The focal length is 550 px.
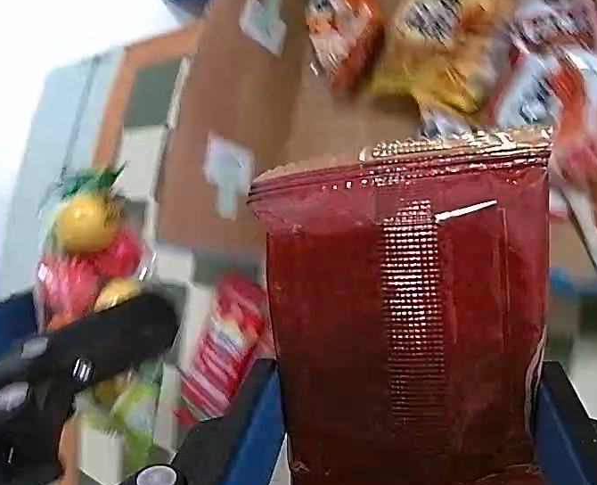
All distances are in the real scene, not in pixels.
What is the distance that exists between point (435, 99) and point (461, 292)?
24.5cm

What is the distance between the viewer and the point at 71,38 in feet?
2.465

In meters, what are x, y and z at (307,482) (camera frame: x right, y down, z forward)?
(0.000, 0.055, 0.118)

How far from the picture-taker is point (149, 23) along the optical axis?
2.824 ft

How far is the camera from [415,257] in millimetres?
104

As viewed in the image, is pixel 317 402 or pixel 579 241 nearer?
pixel 317 402

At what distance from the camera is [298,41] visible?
1.255 feet

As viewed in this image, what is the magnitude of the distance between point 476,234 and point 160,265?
1.309ft

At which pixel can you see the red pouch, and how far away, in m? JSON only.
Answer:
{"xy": [405, 331], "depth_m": 0.106}

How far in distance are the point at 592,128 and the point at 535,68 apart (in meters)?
0.051

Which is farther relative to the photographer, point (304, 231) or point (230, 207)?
point (230, 207)

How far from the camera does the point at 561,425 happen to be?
0.085 m

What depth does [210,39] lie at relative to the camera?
32.7cm

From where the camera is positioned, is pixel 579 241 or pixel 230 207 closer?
pixel 579 241

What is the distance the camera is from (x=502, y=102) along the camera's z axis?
0.962 feet

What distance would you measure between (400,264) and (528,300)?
0.026 m

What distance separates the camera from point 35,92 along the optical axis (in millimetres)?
718

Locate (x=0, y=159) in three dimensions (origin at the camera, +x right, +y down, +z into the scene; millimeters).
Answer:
(-427, -110, 688)
